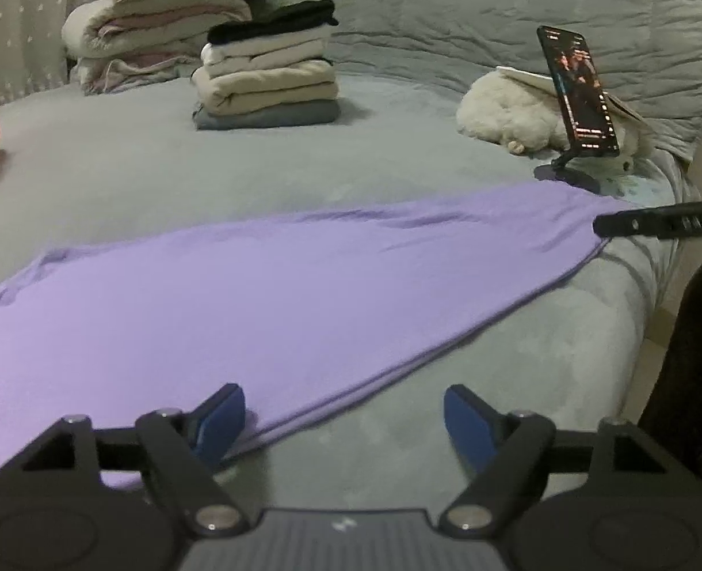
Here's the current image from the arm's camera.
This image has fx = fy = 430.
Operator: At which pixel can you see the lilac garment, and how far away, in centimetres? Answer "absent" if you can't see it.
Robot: (244, 299), 22.4 cm
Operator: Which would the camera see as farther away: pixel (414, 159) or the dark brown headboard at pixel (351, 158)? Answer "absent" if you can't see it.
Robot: absent
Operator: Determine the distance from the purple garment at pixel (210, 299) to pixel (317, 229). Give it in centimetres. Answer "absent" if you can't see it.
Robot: 10.2 cm
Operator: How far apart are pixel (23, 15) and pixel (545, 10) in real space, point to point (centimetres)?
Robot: 233.0 cm
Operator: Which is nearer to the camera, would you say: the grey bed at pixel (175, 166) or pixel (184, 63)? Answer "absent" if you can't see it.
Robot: the grey bed at pixel (175, 166)
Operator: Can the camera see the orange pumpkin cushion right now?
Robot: no
